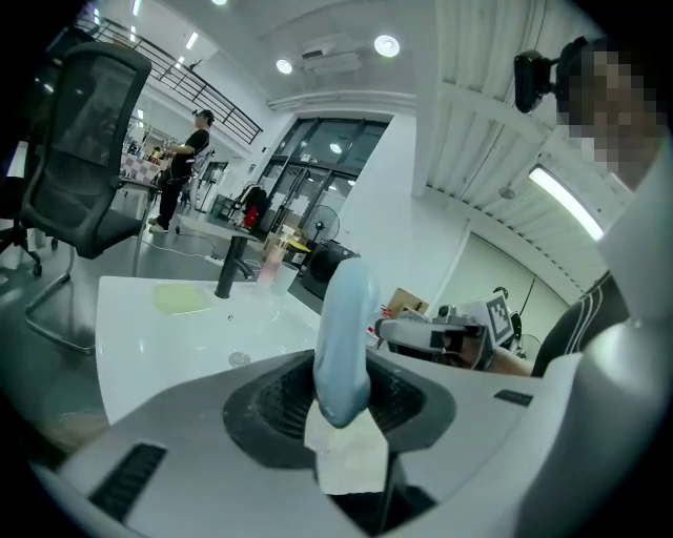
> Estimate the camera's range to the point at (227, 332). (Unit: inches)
12.7
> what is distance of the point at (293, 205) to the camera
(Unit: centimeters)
398.4
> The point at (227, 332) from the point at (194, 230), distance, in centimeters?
302.9
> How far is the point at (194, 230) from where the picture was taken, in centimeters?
218.7
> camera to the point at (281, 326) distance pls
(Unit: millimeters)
460
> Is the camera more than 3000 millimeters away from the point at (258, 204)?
yes
